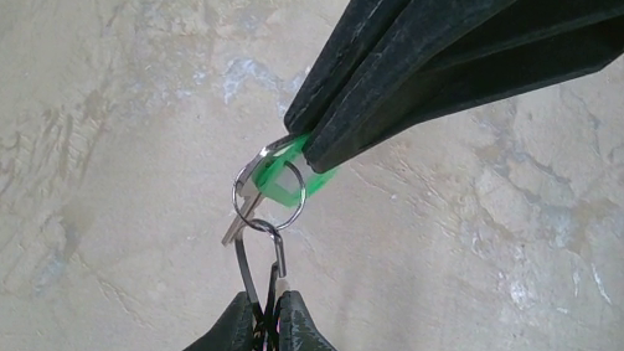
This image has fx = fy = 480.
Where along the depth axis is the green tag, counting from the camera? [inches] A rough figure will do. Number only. 5
